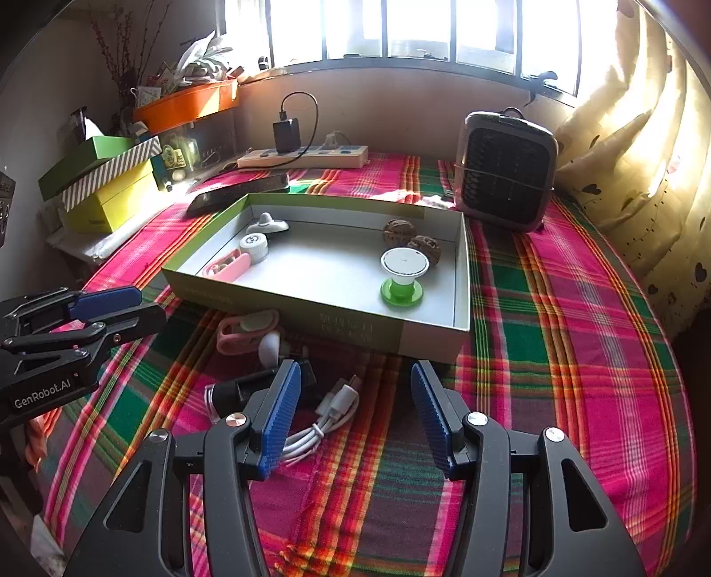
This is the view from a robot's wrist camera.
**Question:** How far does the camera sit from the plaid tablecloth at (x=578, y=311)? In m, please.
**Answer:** ~0.190 metres

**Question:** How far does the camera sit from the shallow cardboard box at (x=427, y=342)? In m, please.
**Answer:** ~0.154 metres

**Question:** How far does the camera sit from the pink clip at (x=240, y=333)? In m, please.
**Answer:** ~0.163 metres

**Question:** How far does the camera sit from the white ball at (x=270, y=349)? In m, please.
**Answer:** ~0.152 metres

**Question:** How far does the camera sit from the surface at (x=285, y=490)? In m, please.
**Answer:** ~0.113 metres

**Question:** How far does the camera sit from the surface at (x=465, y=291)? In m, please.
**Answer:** ~0.170 metres

